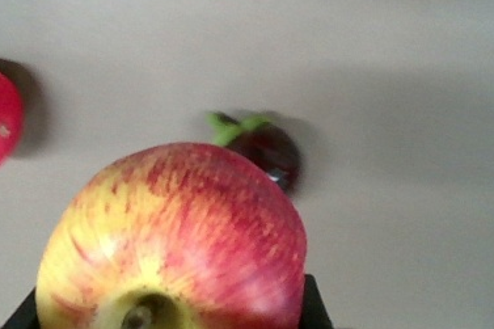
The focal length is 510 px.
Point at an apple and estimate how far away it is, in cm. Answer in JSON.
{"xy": [171, 283], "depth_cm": 11.9}
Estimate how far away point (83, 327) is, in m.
0.122
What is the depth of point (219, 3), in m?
0.316
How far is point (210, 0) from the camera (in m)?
0.316
